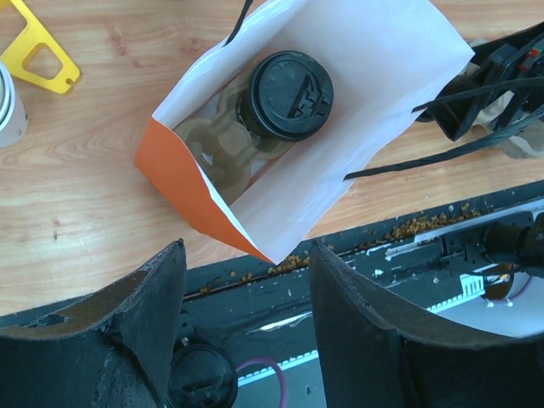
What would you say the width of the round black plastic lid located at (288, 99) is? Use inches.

Approximately 3.3 inches.

